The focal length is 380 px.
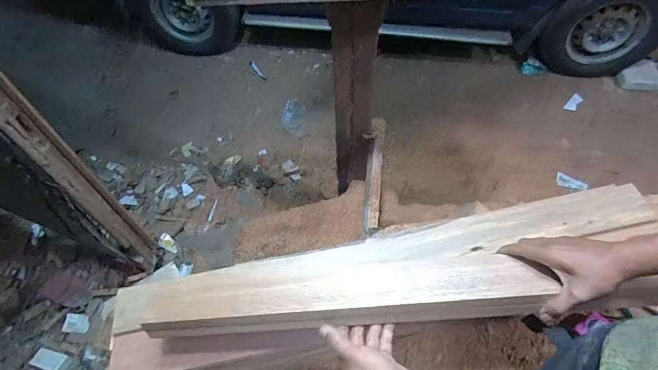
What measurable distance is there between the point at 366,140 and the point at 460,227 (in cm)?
63.3

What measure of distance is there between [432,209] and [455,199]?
446mm

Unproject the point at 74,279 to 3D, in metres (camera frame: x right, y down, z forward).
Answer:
(-1.043, 0.387, 1.541)

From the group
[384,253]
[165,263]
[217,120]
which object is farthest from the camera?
[217,120]

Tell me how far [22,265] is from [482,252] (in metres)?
1.875

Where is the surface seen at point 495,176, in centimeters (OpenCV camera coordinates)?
(83.9, -4.4, 189.1)

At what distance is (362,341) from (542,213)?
433mm

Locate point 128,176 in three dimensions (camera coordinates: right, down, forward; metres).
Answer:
(-1.076, -0.043, 2.013)

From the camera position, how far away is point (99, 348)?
4.452ft

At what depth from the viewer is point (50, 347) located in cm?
140.2

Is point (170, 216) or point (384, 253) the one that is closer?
point (384, 253)

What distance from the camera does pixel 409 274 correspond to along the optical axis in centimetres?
56.7

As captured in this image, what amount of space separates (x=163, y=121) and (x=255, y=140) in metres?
0.517

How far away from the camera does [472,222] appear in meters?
0.712

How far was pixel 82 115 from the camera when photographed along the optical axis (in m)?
1.929

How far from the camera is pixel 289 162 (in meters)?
2.008

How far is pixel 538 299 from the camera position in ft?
1.692

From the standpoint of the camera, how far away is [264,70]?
8.295 feet

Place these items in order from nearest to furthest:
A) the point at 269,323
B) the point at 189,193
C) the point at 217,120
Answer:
the point at 269,323
the point at 189,193
the point at 217,120

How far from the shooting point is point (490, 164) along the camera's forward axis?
192.6cm

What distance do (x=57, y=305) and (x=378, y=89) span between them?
1.797 meters

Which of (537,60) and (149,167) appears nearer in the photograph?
(149,167)

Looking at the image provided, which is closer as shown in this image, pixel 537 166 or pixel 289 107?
pixel 537 166
